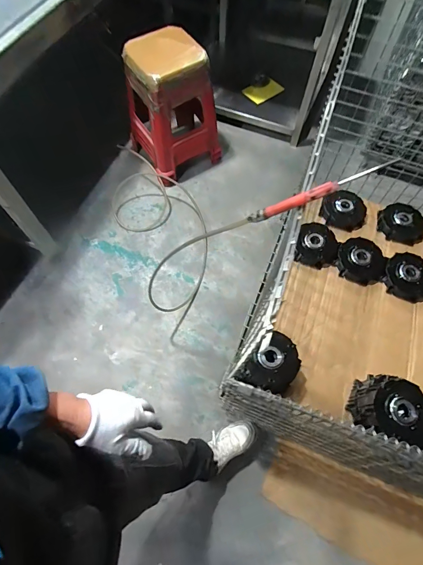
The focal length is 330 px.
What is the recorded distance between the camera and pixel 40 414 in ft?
1.219

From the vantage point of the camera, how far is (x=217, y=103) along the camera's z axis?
180.1 centimetres

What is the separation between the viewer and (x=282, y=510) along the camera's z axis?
3.631 feet

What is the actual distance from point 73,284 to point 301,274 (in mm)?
965

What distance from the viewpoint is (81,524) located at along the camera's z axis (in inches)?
15.55

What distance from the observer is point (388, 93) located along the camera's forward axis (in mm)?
1322

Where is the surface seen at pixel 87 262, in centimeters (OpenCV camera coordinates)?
(-55.7, -8.8, 145.8)

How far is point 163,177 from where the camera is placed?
1582mm

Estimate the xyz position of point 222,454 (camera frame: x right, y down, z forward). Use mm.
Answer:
(35, 563, 1067)

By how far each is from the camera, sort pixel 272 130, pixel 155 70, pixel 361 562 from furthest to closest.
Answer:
pixel 272 130, pixel 155 70, pixel 361 562

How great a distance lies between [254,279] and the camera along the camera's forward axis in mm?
1449

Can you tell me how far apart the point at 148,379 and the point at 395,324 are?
95.5cm

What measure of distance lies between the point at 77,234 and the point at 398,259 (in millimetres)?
1317

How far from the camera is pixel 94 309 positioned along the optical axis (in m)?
1.399

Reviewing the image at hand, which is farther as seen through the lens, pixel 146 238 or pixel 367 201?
pixel 146 238

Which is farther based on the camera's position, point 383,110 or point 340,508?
point 383,110

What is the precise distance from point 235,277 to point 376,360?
0.641 metres

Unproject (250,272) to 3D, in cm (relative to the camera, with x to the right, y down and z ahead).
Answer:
(17.4, -4.3, 145.9)

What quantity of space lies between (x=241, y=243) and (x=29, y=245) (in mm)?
942

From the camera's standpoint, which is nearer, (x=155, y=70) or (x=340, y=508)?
(x=340, y=508)

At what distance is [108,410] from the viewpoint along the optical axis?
0.446 metres

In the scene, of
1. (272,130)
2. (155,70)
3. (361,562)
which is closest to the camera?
(361,562)

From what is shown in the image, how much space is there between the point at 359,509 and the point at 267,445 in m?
0.346
